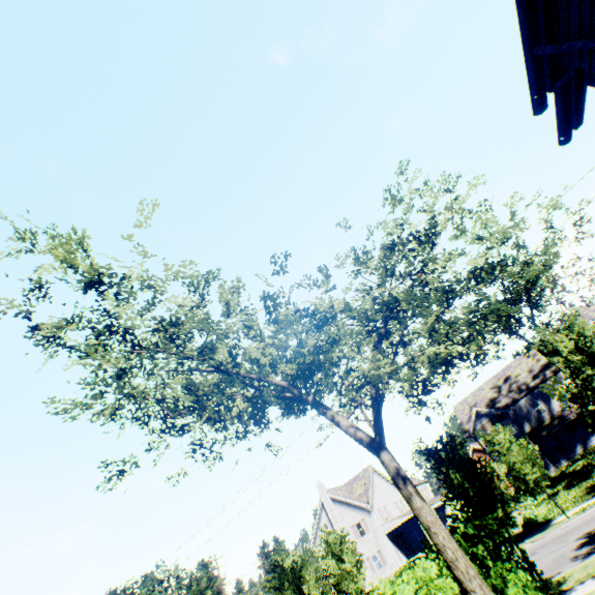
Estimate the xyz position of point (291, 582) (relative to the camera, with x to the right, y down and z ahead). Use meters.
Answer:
(-0.37, 16.35, 19.03)

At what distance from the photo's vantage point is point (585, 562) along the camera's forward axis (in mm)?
12331

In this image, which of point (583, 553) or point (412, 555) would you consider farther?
point (412, 555)

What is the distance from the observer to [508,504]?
1325 cm

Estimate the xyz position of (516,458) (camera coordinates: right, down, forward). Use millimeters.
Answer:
(14588, 10742, 21661)

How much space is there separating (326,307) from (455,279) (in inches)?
162

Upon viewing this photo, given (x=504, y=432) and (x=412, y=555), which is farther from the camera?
(x=412, y=555)

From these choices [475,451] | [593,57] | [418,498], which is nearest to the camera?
[593,57]

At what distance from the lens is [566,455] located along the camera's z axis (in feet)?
108

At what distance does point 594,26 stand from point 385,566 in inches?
1905

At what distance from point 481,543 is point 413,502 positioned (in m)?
3.51

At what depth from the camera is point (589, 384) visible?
13412 mm

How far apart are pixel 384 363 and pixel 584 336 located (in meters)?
9.25

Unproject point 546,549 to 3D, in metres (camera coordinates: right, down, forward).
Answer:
(13.18, 13.35, 17.16)

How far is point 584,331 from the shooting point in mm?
12443

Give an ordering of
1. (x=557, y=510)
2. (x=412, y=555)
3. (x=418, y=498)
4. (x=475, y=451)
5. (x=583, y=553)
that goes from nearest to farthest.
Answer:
(x=418, y=498)
(x=583, y=553)
(x=557, y=510)
(x=412, y=555)
(x=475, y=451)

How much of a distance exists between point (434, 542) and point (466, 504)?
811 cm

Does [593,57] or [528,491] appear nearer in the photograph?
[593,57]

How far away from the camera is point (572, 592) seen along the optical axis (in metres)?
10.8

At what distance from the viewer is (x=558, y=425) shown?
109 feet

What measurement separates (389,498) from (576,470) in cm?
2436

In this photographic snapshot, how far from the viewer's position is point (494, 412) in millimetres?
37041

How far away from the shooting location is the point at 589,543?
14235mm
